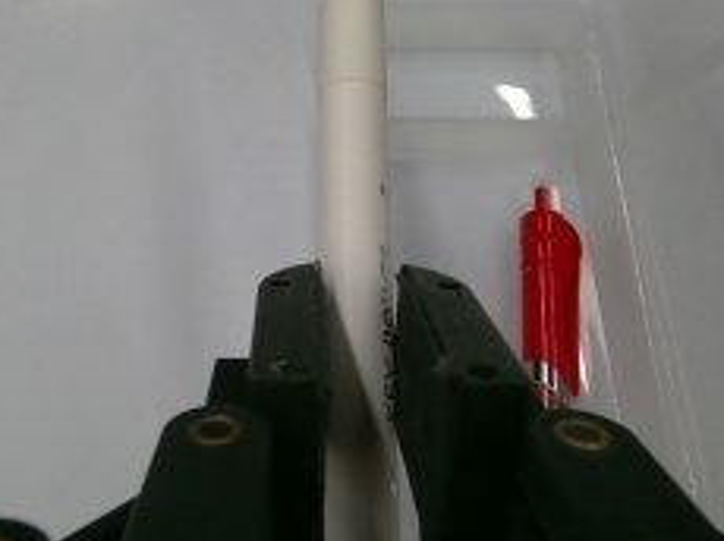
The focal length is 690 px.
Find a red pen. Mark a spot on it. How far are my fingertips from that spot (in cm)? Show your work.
Where the fingertips would meet: pixel (342, 310), depth ≈ 11.2 cm
Red pen: pixel (552, 243), depth ≈ 18.3 cm
Forward = object depth − fingertip depth = 18.3 − 11.2 = 7.1 cm
Right of the fingertips ≈ 6.2 cm
Down from the fingertips ≈ -1.4 cm
Straight-line distance = √(forward² + right² + down²) = √(7.1² + 6.2² + (-1.4)²) = 9.5 cm
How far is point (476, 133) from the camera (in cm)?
20.8
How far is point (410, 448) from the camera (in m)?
0.085
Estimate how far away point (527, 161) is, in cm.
20.6
